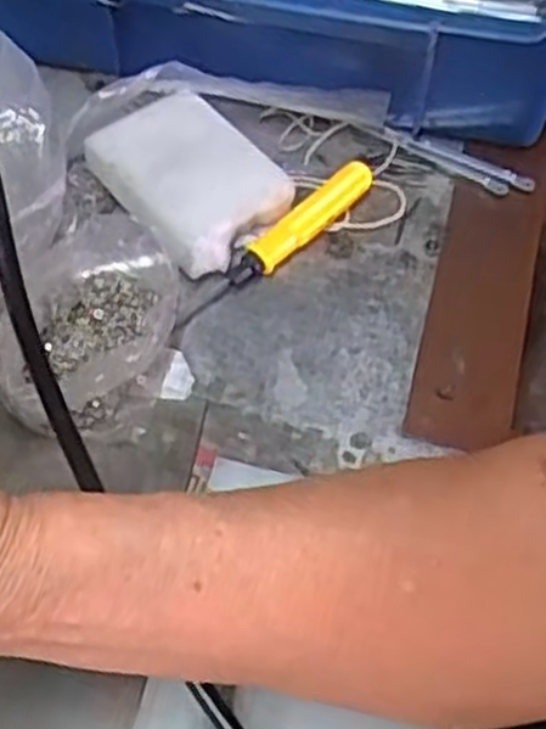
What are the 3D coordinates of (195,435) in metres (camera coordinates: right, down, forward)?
(-0.031, 0.027, 0.382)

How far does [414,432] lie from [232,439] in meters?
0.069

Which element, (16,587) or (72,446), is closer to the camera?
(16,587)

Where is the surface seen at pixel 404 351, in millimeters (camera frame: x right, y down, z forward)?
(52, -6, 400)

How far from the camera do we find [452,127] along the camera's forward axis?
1.495ft

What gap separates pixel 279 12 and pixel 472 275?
0.452 ft

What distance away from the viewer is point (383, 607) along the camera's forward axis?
0.910 ft

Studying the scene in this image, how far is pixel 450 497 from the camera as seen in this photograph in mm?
288

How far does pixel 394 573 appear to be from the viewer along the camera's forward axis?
27.6 cm

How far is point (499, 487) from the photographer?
291 mm

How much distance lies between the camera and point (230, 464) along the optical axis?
0.367 m

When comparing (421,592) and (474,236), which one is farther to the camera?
(474,236)

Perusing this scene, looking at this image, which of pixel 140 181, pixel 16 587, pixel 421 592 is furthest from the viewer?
pixel 140 181

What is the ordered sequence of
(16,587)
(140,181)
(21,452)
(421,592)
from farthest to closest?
(140,181) → (21,452) → (421,592) → (16,587)

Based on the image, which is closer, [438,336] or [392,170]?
[438,336]

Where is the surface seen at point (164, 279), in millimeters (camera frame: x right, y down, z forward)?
(-46, -36, 411)

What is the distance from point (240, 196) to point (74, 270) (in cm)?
7.8

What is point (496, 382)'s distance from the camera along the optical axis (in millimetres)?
393

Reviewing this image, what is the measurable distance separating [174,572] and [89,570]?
0.023m

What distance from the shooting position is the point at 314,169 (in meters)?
0.450

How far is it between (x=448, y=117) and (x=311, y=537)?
25.1 centimetres

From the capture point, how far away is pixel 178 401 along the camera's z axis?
38.9cm

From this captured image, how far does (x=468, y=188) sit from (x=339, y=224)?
0.200 feet
